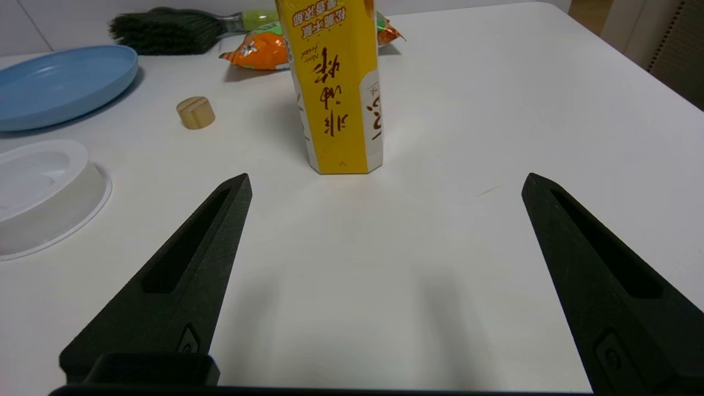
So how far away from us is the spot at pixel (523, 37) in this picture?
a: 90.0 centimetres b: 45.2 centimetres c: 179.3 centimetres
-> b
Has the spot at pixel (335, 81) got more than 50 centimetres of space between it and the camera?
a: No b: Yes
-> a
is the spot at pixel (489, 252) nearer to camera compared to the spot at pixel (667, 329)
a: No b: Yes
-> a
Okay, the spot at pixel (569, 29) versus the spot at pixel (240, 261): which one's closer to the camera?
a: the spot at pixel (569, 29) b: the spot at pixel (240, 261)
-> b
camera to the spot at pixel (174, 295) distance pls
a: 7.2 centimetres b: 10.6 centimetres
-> a
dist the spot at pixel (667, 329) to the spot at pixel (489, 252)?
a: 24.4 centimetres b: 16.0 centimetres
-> b
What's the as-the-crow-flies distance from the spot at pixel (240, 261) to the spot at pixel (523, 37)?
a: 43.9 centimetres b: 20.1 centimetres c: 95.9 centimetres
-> a
